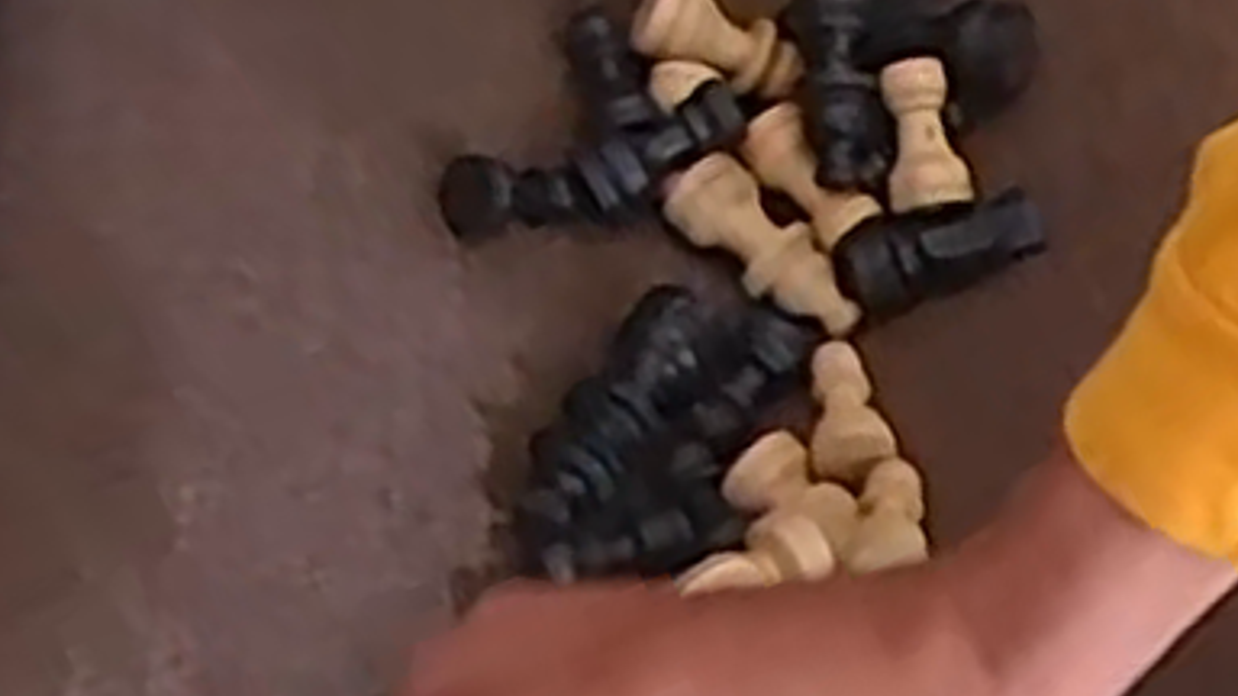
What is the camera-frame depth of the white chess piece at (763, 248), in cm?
72.6
